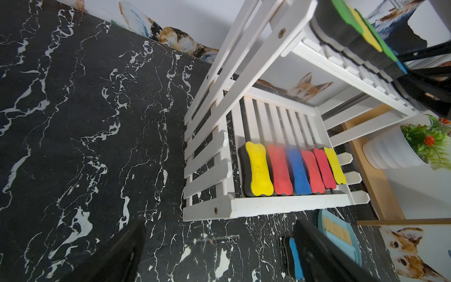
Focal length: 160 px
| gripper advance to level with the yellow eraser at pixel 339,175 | 17.1 centimeters |
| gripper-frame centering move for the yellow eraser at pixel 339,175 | Right by 22.2 centimeters, down by 10.5 centimeters |
